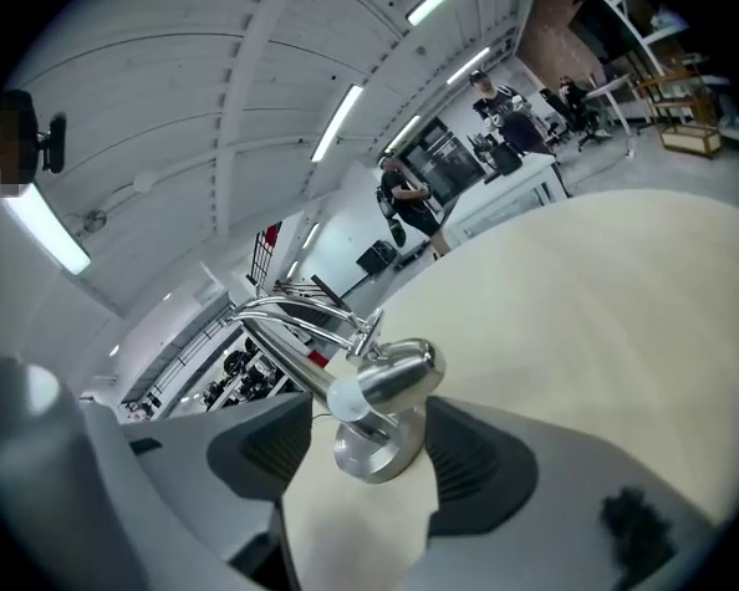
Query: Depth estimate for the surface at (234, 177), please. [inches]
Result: 78.6 inches
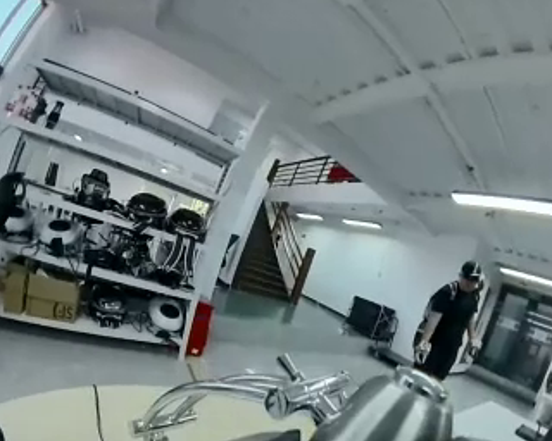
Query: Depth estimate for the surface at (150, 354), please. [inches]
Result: 86.2 inches
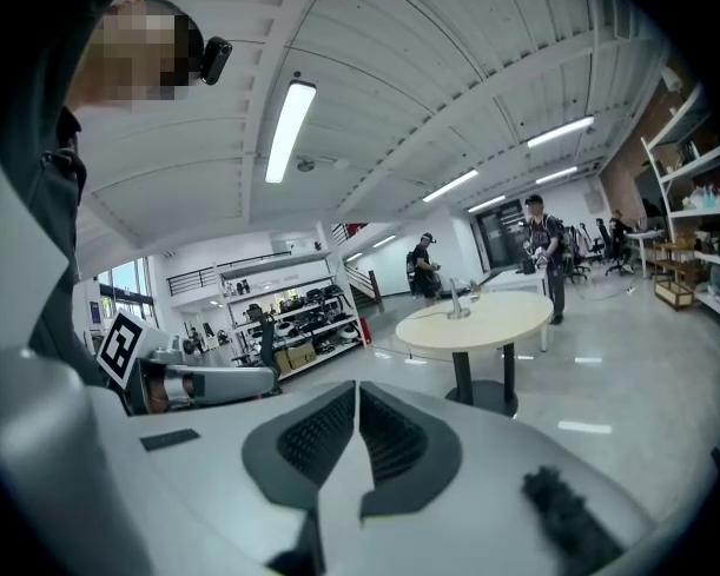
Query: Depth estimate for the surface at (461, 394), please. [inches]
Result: 36.5 inches
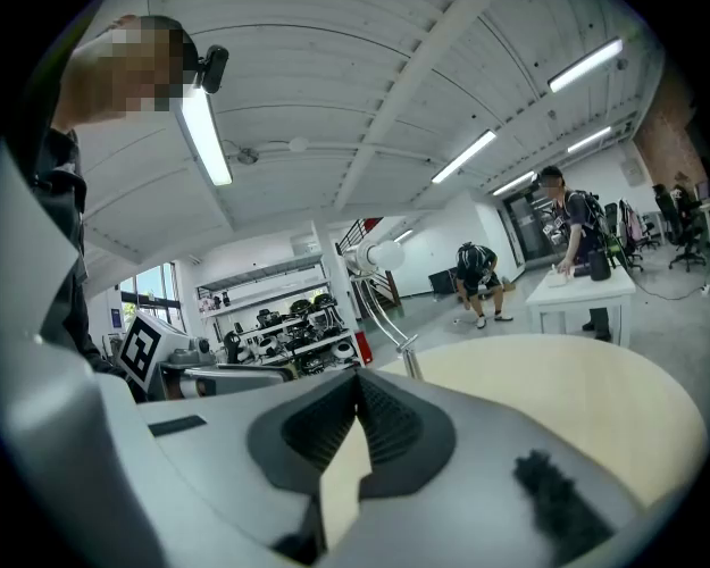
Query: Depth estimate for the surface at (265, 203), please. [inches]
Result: 100.0 inches
